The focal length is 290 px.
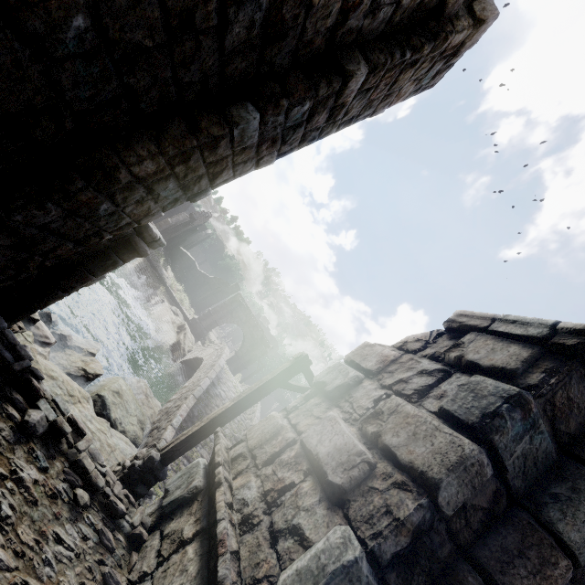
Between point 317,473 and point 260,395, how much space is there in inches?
137

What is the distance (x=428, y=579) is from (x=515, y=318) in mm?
2627

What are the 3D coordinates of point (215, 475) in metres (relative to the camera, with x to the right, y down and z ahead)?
(-0.91, 2.16, 3.45)

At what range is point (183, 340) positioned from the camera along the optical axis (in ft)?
81.4

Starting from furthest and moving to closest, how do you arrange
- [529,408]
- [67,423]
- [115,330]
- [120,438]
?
[115,330] → [120,438] → [67,423] → [529,408]

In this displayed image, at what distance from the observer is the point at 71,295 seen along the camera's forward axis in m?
14.5

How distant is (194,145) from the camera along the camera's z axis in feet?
9.59

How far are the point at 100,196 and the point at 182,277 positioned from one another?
37.7m

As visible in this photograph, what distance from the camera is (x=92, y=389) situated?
9609 mm

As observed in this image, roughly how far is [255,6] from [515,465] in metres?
4.19

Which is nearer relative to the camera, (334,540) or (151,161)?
(334,540)

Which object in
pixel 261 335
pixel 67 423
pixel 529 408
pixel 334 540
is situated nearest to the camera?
pixel 334 540

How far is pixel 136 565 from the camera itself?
3.12 meters

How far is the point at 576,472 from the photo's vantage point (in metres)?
2.44

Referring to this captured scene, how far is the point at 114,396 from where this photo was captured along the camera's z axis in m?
9.27

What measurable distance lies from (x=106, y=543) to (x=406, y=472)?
10.2 ft

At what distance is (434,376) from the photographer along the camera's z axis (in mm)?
3361

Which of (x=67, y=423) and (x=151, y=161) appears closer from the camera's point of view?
(x=151, y=161)

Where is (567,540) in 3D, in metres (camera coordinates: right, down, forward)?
(2.06, 1.86, 2.20)

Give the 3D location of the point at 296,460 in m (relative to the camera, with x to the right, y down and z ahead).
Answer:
(0.05, 1.89, 3.29)

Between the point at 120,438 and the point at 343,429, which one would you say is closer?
the point at 343,429

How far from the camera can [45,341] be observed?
26.6ft

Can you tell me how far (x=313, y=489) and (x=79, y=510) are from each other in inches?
94.2
